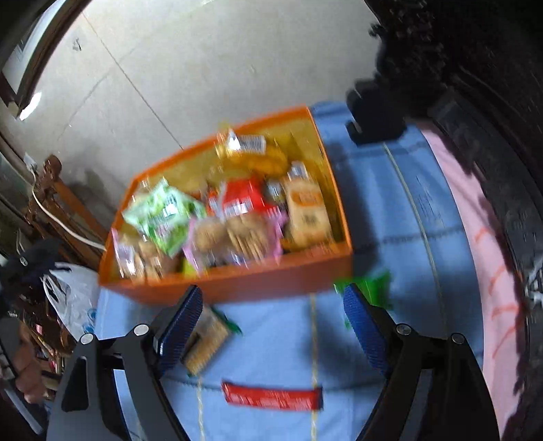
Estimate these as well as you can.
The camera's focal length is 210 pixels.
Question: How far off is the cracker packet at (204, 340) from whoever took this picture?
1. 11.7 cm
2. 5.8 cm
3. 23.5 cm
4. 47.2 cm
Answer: 3

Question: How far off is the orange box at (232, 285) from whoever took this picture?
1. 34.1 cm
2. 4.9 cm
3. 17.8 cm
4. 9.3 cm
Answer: 3

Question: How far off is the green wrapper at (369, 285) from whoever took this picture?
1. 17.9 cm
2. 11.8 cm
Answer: 1

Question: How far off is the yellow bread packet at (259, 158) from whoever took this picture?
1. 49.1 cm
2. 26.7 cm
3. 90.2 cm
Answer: 2

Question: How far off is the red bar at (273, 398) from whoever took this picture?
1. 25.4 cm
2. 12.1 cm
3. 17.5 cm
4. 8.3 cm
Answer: 3

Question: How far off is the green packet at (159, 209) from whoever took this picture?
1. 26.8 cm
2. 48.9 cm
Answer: 1

